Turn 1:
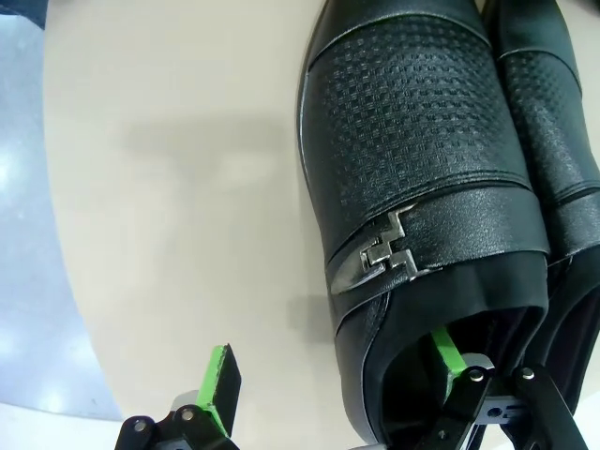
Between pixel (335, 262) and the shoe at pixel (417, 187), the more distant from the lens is pixel (335, 262).
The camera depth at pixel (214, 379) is 108 mm.
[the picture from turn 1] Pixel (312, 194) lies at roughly 153 mm from the camera.
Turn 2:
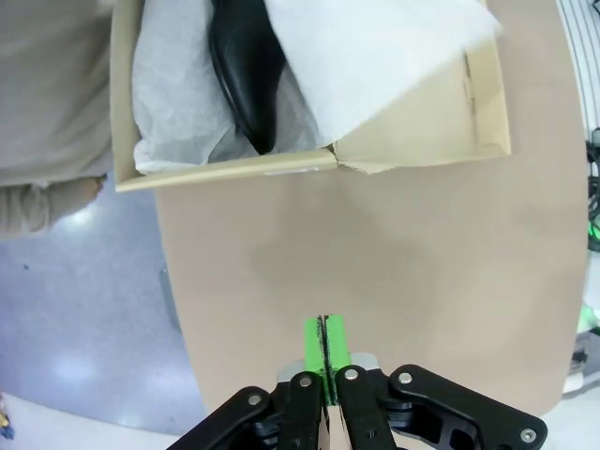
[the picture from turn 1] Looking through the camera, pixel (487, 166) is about 100 mm away.
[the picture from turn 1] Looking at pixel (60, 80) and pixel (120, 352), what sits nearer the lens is pixel (60, 80).
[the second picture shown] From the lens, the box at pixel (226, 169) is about 278 mm away.
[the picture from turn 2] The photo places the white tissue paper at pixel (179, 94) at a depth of 300 mm.
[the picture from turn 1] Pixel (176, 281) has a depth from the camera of 174 mm.
